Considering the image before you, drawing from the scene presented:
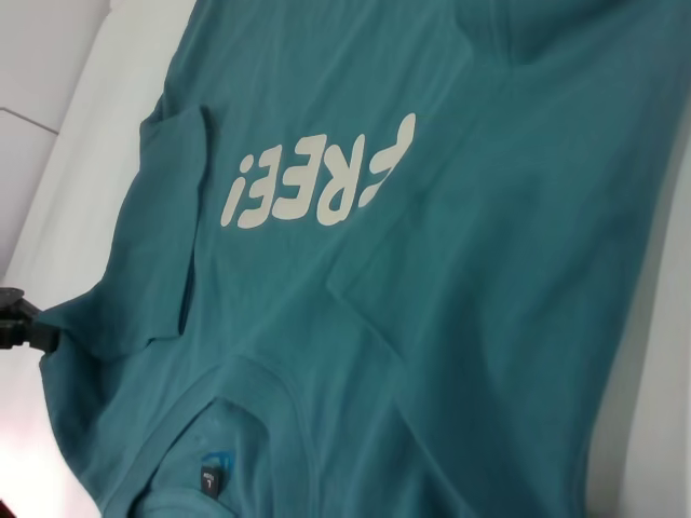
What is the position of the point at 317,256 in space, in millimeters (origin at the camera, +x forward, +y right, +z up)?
(341, -18, 3)

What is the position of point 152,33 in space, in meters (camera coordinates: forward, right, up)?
(0.723, -0.218, 0.251)

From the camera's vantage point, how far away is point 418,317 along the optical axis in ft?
0.903

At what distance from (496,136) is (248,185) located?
20.4 cm

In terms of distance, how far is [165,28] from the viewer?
2.283 feet

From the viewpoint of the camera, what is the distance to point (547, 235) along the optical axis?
245 mm

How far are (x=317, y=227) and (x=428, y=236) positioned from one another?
0.295 feet

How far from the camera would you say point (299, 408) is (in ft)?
1.030

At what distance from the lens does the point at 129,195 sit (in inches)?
21.21

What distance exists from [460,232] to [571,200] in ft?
0.160

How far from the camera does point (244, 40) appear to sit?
51.5 cm

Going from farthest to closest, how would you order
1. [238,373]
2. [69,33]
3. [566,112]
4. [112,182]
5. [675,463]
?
[69,33], [112,182], [238,373], [566,112], [675,463]

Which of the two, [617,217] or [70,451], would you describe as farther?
[70,451]

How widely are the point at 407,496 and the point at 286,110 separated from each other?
266 mm

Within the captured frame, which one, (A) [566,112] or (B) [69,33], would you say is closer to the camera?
(A) [566,112]

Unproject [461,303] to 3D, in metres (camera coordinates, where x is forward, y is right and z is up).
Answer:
(0.261, 0.044, -0.017)

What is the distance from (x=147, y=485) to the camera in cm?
40.2

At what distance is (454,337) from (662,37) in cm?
13.1

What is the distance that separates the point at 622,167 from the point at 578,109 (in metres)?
0.032

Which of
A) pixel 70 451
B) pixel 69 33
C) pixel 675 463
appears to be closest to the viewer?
pixel 675 463

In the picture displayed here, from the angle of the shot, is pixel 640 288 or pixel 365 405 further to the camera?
pixel 365 405

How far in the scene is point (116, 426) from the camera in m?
0.459

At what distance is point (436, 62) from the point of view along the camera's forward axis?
327 mm
